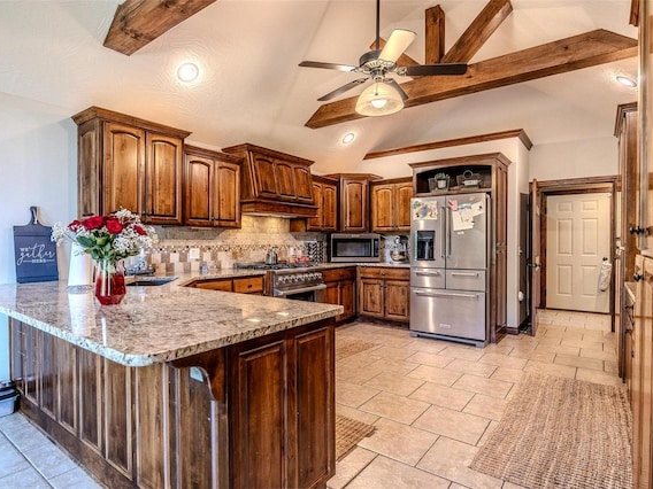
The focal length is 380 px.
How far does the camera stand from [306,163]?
526 cm

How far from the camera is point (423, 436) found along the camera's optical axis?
2448 millimetres

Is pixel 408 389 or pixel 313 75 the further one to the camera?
pixel 313 75

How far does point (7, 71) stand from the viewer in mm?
2745

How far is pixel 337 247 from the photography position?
6119 millimetres

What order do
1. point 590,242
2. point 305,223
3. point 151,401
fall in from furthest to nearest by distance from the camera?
point 590,242, point 305,223, point 151,401

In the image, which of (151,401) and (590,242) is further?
(590,242)

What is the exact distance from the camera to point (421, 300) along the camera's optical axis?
4918mm

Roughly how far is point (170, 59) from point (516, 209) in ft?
14.5

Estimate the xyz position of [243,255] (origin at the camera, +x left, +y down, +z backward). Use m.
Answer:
(1.09, 0.14, -4.94)

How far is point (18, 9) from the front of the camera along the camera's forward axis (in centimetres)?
245

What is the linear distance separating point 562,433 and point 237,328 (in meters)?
2.36

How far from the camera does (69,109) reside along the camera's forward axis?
322 cm

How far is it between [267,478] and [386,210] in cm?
481

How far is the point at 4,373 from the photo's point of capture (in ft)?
9.54

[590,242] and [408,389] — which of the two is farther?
[590,242]

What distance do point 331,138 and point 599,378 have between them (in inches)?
165

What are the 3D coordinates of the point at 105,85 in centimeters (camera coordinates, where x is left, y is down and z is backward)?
(187, -135, -317)

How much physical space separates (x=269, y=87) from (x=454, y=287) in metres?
3.18

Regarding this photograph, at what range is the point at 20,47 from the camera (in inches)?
104

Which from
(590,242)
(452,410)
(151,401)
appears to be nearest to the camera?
(151,401)

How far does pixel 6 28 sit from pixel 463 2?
3817 millimetres

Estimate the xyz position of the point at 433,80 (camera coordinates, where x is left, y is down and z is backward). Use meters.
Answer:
(-1.16, -1.77, -4.15)
